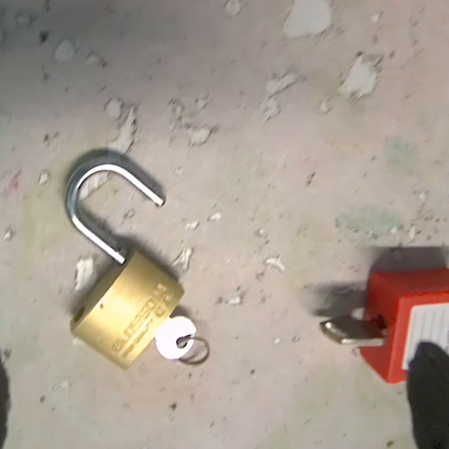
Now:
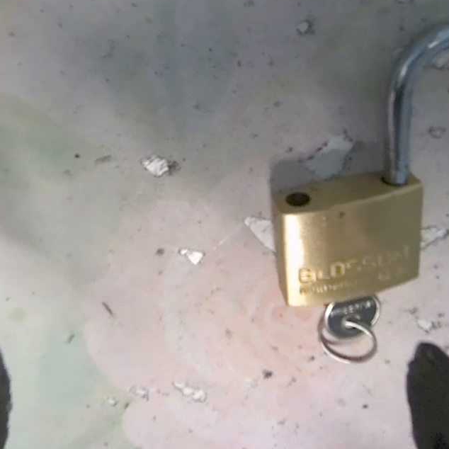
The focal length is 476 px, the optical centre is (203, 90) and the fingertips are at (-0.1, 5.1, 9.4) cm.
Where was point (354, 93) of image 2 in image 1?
[66, 237]
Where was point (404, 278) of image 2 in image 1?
[176, 297]
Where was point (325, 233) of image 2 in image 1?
[107, 315]
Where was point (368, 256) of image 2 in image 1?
[141, 308]
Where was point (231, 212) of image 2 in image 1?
[61, 345]
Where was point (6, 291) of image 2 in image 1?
out of view
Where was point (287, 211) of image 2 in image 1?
[74, 327]
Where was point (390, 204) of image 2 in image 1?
[128, 273]
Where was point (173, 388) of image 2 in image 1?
out of view
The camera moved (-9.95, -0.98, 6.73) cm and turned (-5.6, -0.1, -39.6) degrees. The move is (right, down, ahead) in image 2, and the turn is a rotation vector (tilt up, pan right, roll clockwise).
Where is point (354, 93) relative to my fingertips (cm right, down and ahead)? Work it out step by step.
Same point in image 1: (66, 237)
Lens distortion: small
Without the rotation = (66, 237) rotated by (5.6, 0.1, 39.6) degrees = (23, 73)
Parallax in x = 23 - 354 = -331 px
Pixels from centre = 23 - 203 = -180 px
Depth = (focal length * move right - pixels from centre * move ahead) / parallax = (476 * (-9.95) - (-180) * 6.73) / (-331) = (-4736.2 - (-1211.4)) / (-331) = -3524.8 / (-331) = 10.6 cm
Right of the camera = (x - centre x) * depth / focal length = (354 - 203) * 10.6 / 476 = 3.4 cm
Down from the camera = (y - centre y) * depth / focal length = (93 - 90) * 10.6 / 476 = 0.1 cm
Offset = (right, down, depth) - fingertips = (3.4, 0.1, 10.6) - (-0.1, 5.1, 9.4) = (3.5, -5.0, 1.2) cm
Would the fingertips close on that exact spot? no
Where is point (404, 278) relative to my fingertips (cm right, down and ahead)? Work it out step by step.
Same point in image 1: (176, 297)
Lens distortion: small
Without the rotation = (176, 297) rotated by (5.6, 0.1, 39.6) degrees = (71, 186)
Parallax in x = 71 - 404 = -333 px
Pixels from centre = 71 - 203 = -132 px
Depth = (focal length * move right - pixels from centre * move ahead) / parallax = (476 * (-9.95) - (-132) * 6.73) / (-333) = (-4736.2 - (-888.36)) / (-333) = -3847.84 / (-333) = 11.6 cm
Right of the camera: about 4.9 cm
Down from the camera: about 4.3 cm
Offset = (right, down, depth) - fingertips = (4.9, 4.3, 11.6) - (-0.1, 5.1, 9.4) = (5.0, -0.8, 2.2) cm
Would the fingertips close on that exact spot? no
